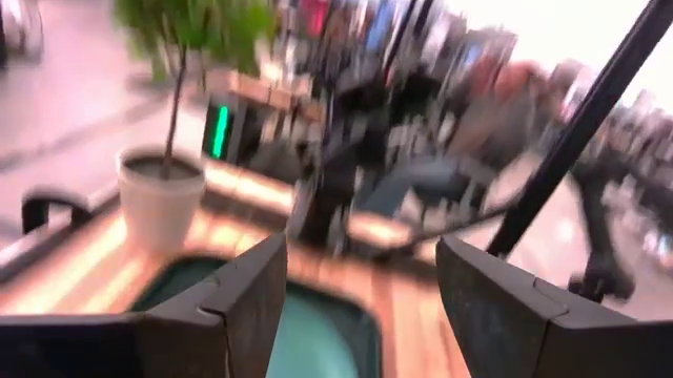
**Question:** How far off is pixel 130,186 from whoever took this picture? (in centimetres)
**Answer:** around 48.2 centimetres

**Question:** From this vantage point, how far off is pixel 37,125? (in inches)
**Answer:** around 90.7 inches

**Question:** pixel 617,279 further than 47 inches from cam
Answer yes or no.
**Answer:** no

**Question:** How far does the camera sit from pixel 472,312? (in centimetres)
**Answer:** around 8.3 centimetres

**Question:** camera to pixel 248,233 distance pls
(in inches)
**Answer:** around 26.5 inches

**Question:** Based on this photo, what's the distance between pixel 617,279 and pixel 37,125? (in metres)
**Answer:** around 3.151 metres

